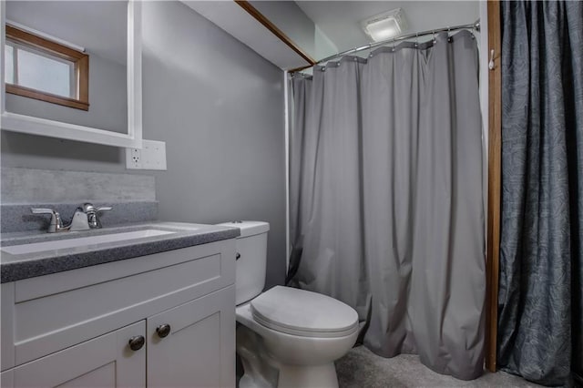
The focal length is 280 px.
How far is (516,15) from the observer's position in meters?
1.47

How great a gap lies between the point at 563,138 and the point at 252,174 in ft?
5.38

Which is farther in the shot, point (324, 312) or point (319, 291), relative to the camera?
point (319, 291)

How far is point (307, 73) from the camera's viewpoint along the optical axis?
2.17 metres

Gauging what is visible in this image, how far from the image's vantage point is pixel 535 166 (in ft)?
4.66

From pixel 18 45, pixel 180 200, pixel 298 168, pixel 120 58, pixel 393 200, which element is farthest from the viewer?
pixel 298 168

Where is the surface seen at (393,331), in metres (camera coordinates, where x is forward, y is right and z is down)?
(1.67, 0.62, 0.83)

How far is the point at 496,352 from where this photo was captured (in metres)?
1.51

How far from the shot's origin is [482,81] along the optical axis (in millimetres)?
1530

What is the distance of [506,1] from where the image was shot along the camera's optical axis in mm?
1480

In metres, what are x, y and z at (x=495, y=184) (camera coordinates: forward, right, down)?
(1.47, 1.08, -0.05)

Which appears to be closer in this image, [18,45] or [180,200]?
[18,45]

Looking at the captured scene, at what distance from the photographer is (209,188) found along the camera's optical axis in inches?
59.9

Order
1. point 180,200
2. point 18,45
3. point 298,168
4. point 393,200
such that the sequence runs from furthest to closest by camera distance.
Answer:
point 298,168, point 393,200, point 180,200, point 18,45

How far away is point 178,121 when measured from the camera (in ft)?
4.51

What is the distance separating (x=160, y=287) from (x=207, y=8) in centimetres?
138

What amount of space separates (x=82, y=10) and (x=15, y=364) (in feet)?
3.90

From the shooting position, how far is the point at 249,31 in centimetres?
161

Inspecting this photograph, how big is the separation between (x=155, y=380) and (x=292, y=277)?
1410mm

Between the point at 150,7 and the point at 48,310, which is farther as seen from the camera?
the point at 150,7

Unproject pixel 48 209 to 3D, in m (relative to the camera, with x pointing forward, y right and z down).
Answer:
(0.91, -0.80, 0.05)

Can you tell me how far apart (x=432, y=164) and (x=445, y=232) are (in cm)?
39

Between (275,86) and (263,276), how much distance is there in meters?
1.35
